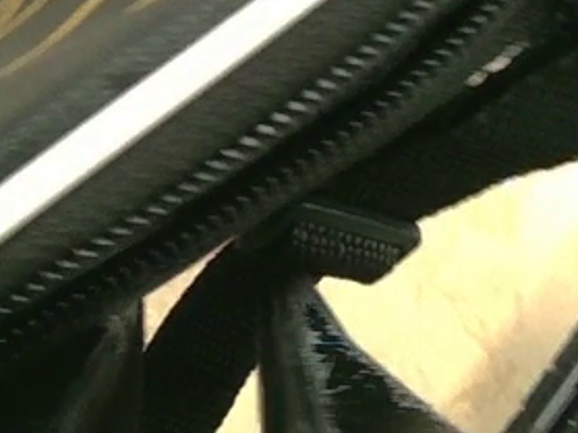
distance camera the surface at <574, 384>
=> 35.8 cm
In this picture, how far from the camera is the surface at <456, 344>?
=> 34.2 cm
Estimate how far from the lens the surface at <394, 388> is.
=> 9.8 cm
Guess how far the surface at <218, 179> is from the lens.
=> 8.1 cm
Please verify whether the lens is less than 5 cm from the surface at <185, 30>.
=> Nope
